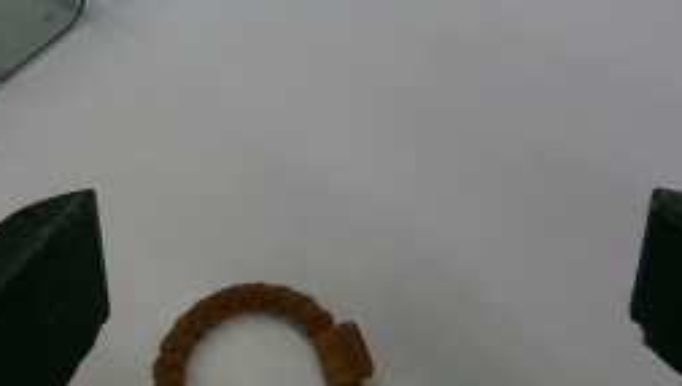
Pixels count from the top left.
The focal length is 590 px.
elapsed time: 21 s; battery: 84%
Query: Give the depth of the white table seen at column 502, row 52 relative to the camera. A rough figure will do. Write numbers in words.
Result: two hundred six millimetres
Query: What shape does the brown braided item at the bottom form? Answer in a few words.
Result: A round loop
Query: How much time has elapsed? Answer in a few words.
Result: 21 seconds
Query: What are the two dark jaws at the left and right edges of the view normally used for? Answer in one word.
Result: Gripping
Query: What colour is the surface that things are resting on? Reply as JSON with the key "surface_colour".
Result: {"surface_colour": "white"}
